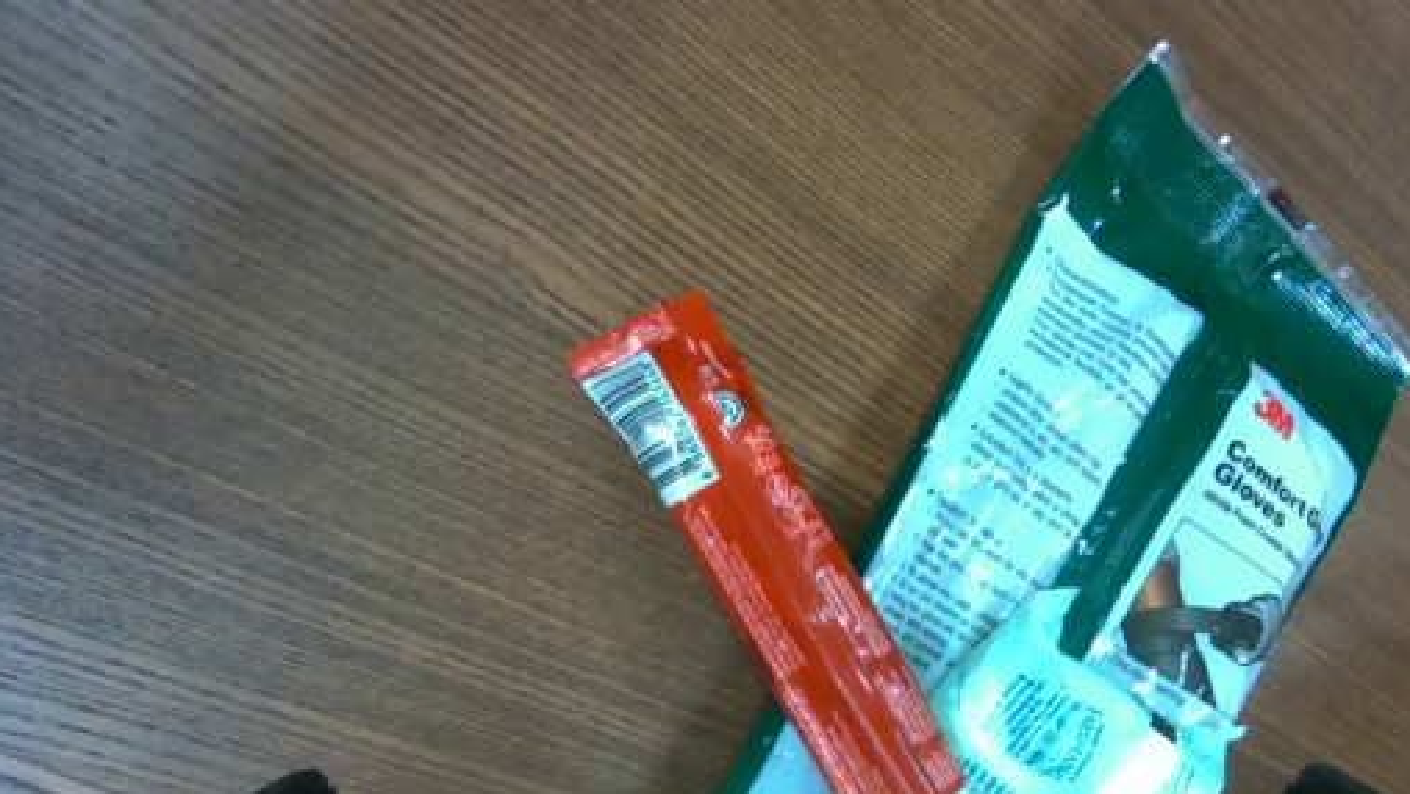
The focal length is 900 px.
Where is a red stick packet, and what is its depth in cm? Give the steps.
Pixel: (659, 373)
Edges: (760, 661), (868, 597)
Size in the image = √((868 - 760)² + (661 - 597)²) = 126 px
Real size ≈ 2.7 cm
Depth = focal length × real size / size in the image = 900 × 2.7 / 126 = 19.3 cm
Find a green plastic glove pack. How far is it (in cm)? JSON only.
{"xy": [1122, 498], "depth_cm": 23.0}
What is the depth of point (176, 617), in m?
0.170
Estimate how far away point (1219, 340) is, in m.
0.237
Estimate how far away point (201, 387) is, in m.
0.167
